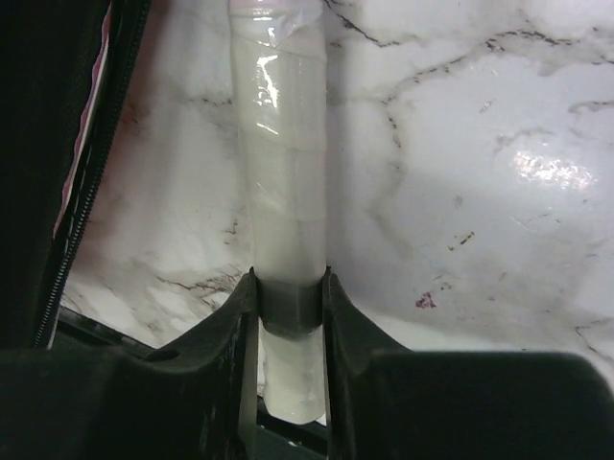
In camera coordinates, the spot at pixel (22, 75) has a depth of 0.099 m.
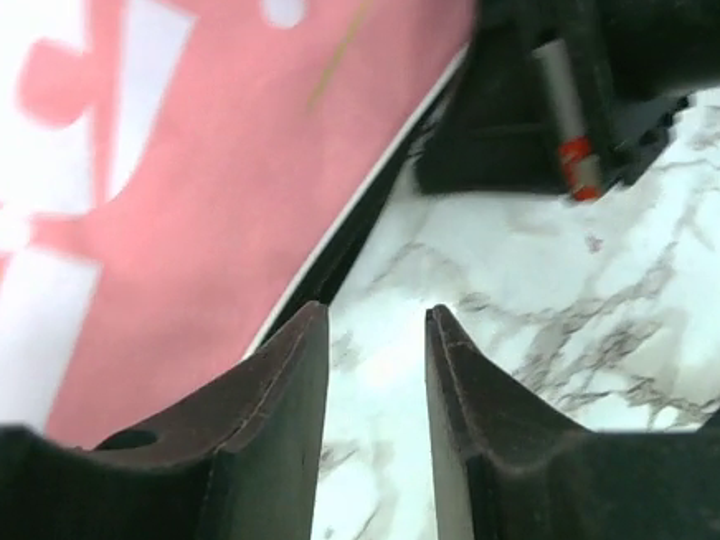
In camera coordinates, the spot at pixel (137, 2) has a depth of 0.217 m.
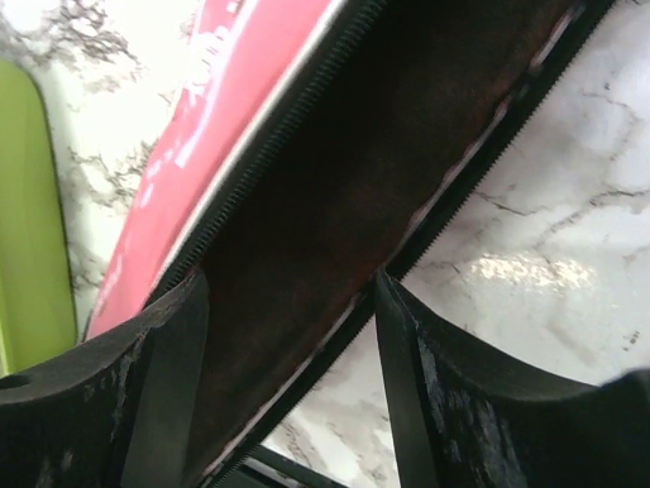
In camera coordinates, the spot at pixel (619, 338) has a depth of 0.210 m.
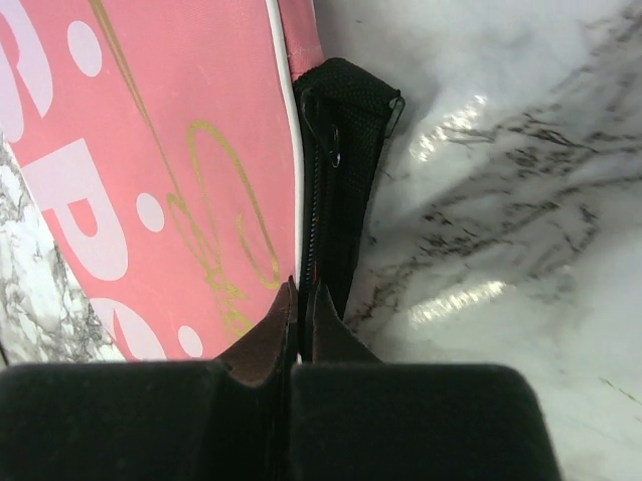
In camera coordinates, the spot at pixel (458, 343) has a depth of 0.157 m.
